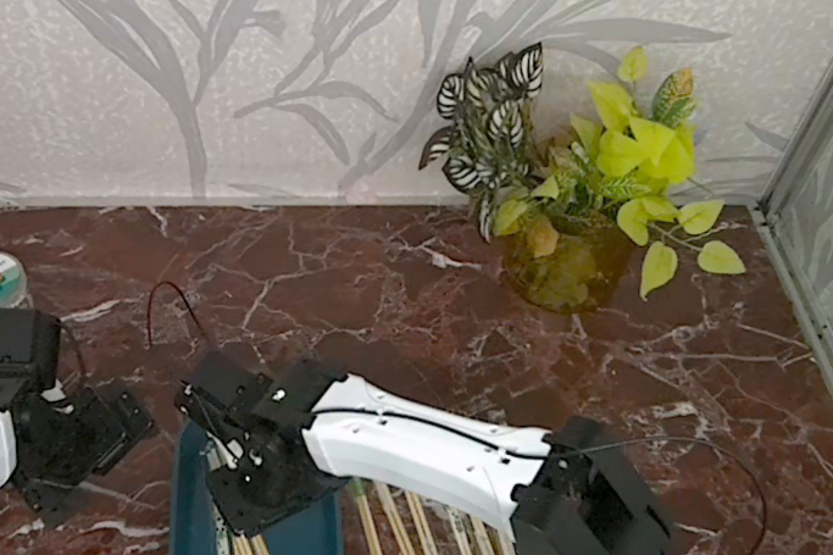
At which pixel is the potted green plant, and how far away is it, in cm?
(562, 206), 98.1 cm
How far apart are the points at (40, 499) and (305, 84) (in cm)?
59.6
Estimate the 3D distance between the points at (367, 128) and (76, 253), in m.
0.418
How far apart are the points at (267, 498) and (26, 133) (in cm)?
64.1
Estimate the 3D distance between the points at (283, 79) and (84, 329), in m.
0.396
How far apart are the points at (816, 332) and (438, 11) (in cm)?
63.5
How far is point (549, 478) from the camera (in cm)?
58.1
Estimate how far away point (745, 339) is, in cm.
109.3
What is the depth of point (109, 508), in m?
0.947
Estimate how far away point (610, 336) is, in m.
1.096
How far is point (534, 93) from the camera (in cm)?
98.7
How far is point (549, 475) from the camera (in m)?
0.581
